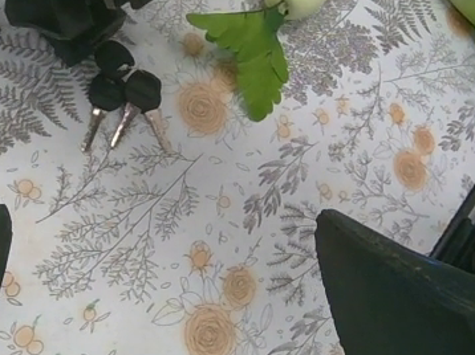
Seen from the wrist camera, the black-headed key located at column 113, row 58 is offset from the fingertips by 3.8 centimetres left.
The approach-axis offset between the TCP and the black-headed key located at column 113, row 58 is 21.3 centimetres.
